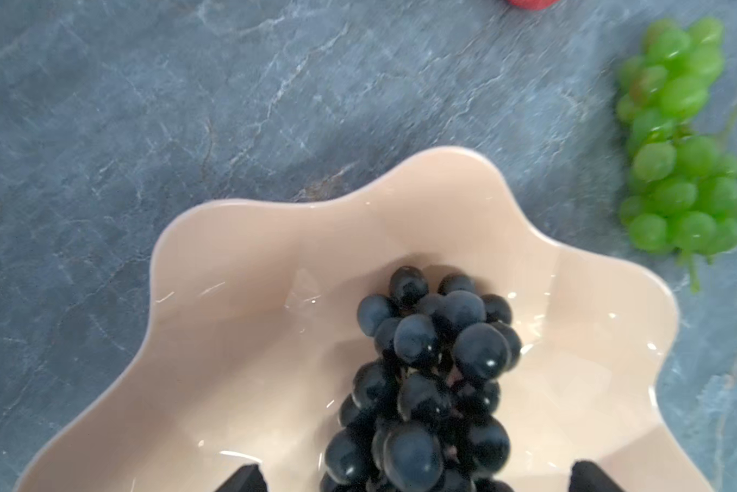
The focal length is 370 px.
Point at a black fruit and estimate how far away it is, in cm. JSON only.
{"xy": [481, 352], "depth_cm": 12.0}
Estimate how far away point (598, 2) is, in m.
0.218
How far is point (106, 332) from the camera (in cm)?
17.8
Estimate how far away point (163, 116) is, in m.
0.183
